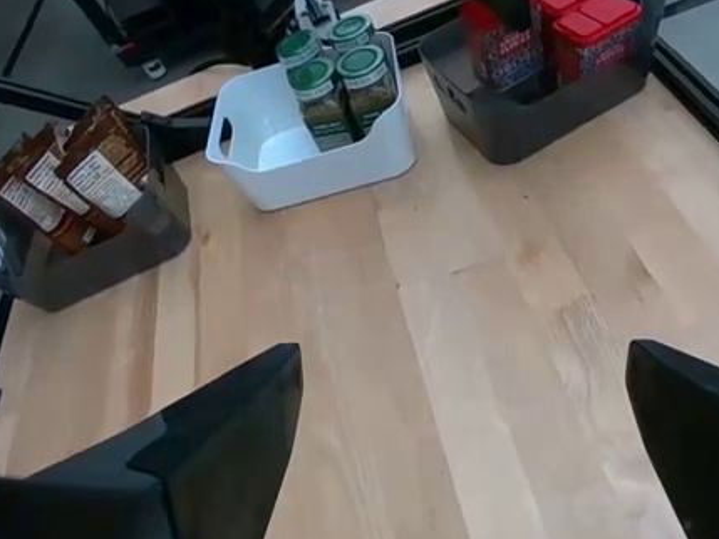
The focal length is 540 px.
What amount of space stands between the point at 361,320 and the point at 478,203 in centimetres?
15.1

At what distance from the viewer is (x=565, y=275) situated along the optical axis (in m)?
0.41

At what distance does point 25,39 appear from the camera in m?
3.37

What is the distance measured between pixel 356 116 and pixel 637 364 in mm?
436

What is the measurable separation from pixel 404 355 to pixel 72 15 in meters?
3.76

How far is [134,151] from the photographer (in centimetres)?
56.5

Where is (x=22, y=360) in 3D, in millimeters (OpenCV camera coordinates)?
(-337, 92, 573)

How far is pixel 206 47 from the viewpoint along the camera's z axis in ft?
8.72

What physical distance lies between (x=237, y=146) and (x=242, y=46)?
11.3 cm

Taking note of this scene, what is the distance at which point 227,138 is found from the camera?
587 millimetres

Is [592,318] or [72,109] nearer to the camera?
[592,318]

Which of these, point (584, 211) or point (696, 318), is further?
point (584, 211)

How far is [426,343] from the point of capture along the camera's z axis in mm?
421

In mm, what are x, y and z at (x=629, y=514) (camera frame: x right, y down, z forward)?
(161, 147, 306)

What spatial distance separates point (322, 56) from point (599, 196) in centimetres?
28.2

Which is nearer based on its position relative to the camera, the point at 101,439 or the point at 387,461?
the point at 387,461

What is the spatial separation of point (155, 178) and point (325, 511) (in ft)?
1.24

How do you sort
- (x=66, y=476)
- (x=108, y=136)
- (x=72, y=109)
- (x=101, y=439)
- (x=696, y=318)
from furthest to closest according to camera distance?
(x=72, y=109)
(x=108, y=136)
(x=101, y=439)
(x=696, y=318)
(x=66, y=476)

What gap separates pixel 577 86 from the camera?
1.526 ft

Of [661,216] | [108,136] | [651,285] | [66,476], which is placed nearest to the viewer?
[66,476]

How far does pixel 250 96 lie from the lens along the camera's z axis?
598 millimetres

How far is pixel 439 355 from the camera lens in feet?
1.35

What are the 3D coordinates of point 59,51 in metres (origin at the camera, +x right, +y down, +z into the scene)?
(-1.638, -1.203, 3.108)
